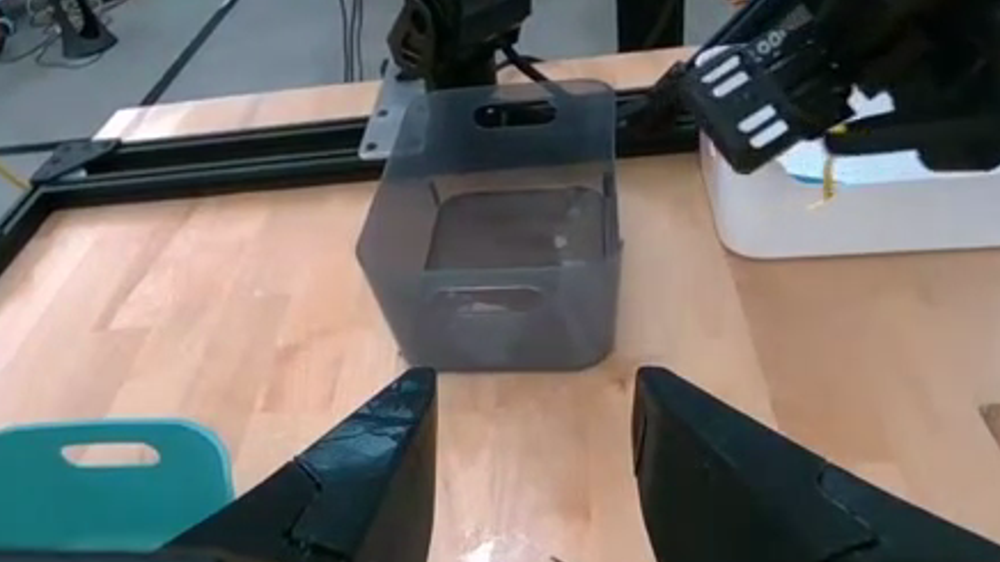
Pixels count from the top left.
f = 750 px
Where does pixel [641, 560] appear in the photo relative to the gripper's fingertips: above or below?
below

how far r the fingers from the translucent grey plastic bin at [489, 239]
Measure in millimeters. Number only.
408

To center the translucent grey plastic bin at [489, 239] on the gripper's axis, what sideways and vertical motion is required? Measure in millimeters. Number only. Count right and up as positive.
[7, -92]

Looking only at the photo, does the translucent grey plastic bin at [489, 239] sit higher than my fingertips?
yes

